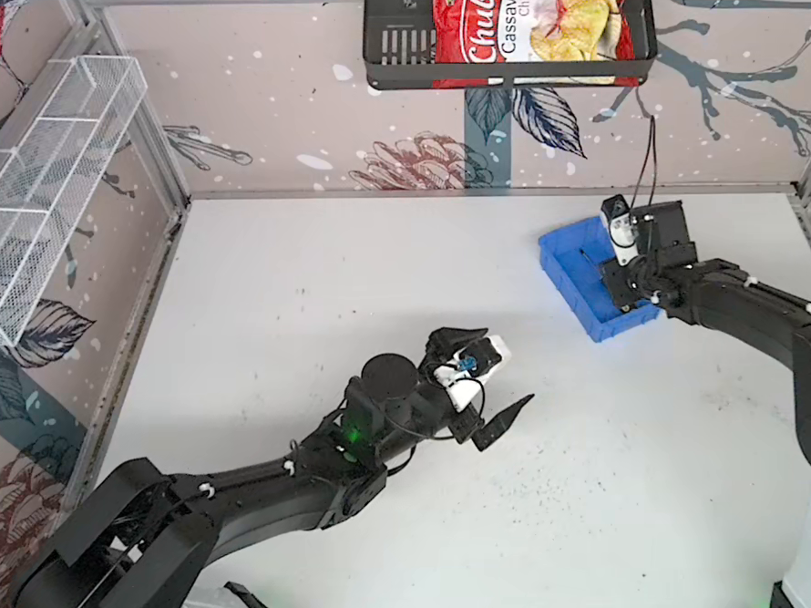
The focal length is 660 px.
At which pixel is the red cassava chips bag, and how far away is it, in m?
(488, 6), 0.892 m
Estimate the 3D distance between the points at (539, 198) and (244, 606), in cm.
85.4
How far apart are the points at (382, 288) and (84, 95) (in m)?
0.514
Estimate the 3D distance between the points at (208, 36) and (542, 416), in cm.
76.7
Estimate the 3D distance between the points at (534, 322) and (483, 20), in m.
0.472
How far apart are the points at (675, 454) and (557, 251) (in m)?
0.372
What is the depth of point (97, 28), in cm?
97.2
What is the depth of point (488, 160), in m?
1.234
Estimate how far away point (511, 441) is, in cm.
92.5
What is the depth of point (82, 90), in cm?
92.8
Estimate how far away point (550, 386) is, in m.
0.981
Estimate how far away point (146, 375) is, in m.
1.009
